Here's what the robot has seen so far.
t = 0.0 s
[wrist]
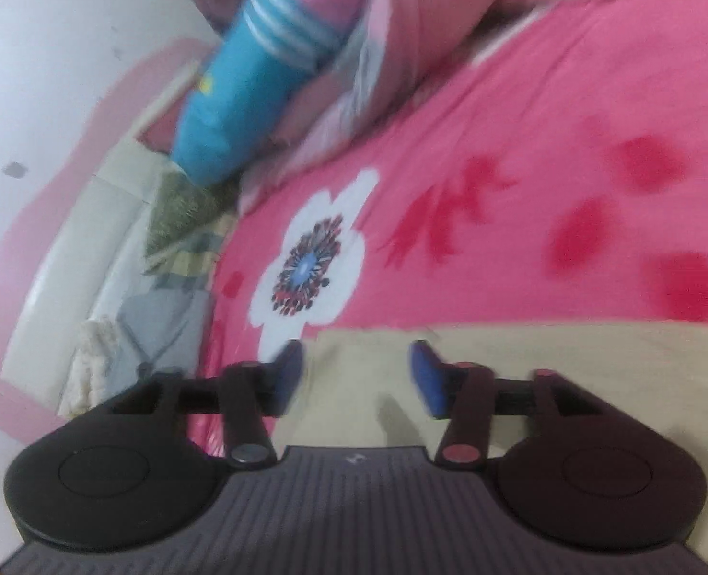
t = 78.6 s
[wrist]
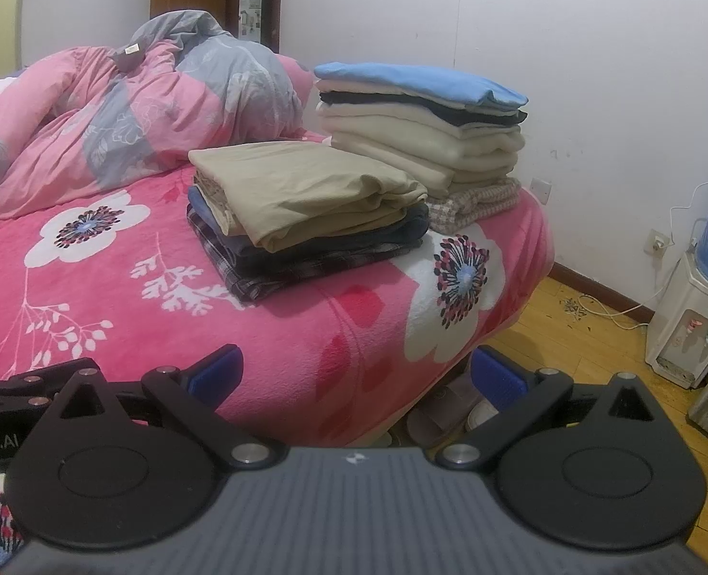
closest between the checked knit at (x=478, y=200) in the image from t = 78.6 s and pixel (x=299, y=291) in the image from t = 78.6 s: Pixel (x=299, y=291) in the image from t = 78.6 s
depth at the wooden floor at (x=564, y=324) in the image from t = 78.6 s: 107.6 cm
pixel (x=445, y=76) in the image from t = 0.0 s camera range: 37.0 cm
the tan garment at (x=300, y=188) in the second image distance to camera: 32.2 cm
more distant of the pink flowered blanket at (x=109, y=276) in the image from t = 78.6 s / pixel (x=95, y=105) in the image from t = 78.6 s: Pixel (x=95, y=105) in the image from t = 78.6 s
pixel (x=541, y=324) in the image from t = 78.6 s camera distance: 108.4 cm
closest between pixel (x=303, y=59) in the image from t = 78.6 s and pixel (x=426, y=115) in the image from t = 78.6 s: Pixel (x=426, y=115) in the image from t = 78.6 s
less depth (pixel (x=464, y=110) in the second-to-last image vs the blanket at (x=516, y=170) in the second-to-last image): The blanket at (x=516, y=170) in the second-to-last image
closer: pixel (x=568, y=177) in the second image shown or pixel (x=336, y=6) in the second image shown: Pixel (x=568, y=177) in the second image shown
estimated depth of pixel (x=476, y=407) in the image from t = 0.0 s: 7.7 cm
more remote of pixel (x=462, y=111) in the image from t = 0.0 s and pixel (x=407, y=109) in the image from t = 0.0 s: Pixel (x=407, y=109) in the image from t = 0.0 s
